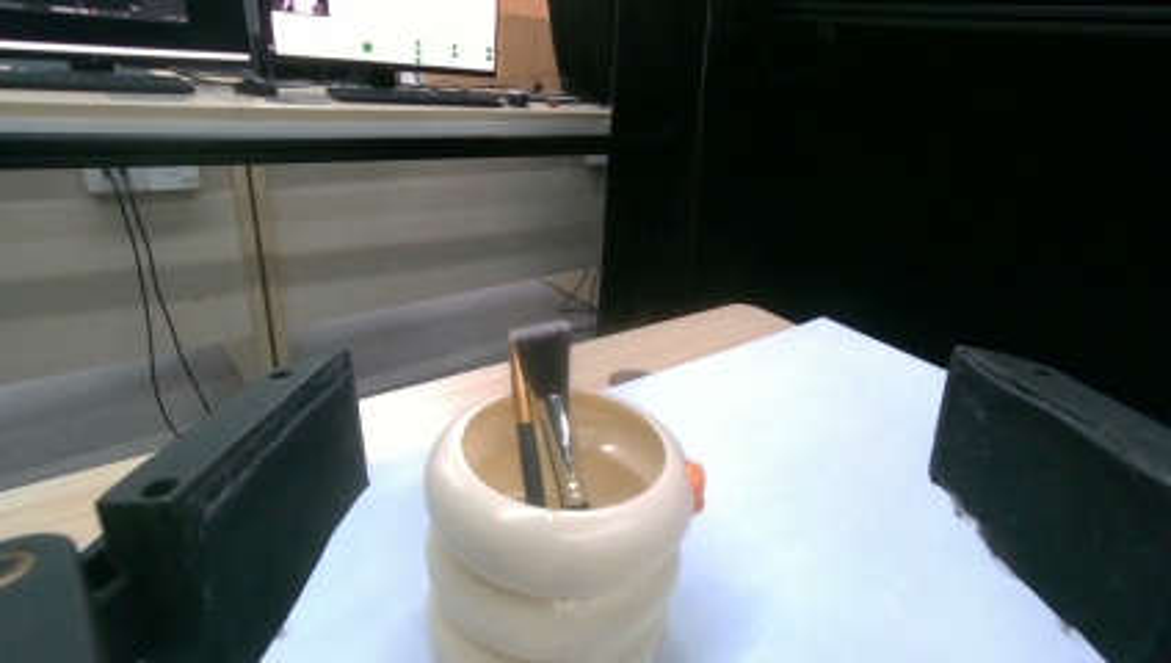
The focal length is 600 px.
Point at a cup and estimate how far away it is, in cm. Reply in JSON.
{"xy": [559, 540], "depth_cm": 19.0}
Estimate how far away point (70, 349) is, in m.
1.116
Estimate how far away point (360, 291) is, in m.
1.483
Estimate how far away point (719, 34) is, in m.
1.304
